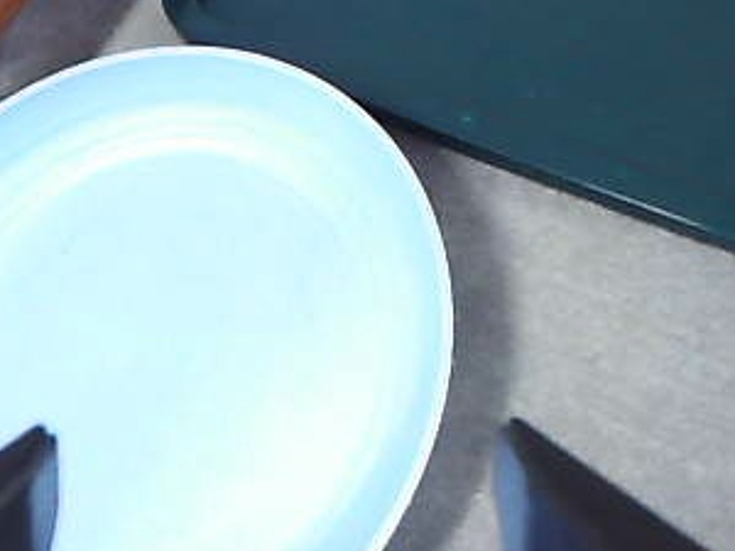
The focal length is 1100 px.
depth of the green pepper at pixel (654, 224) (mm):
not visible
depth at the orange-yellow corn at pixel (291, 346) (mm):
orange-yellow corn not found
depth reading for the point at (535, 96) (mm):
336
